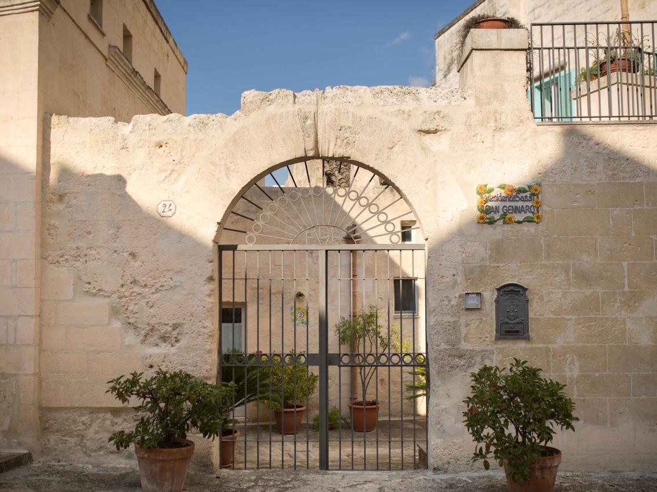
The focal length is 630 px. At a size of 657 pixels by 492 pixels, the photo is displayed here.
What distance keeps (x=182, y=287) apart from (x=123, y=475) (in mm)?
1580

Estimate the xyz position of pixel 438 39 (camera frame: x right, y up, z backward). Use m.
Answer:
(3.02, 5.70, -17.33)

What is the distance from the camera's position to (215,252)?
551cm

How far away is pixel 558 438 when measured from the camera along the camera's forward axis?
5.16 m

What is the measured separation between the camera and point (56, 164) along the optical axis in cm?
559

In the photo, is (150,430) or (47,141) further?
(47,141)

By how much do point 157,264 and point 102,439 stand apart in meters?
1.54

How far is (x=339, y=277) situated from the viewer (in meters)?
5.80

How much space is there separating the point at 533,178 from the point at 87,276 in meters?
3.92

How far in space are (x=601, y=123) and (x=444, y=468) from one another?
10.5 feet

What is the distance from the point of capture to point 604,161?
5.37 metres

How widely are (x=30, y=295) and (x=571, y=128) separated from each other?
484 centimetres

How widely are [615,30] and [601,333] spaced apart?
307 inches

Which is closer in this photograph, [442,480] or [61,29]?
[442,480]

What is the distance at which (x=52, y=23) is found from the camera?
231 inches

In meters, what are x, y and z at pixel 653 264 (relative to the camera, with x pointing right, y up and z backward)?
(2.75, -0.16, -5.29)

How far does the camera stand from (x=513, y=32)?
17.8 feet

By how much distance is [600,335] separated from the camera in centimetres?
524

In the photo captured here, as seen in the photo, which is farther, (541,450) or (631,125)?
(631,125)

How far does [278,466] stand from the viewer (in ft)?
19.9

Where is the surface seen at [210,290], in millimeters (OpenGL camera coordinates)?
(-995, -373, -5352)
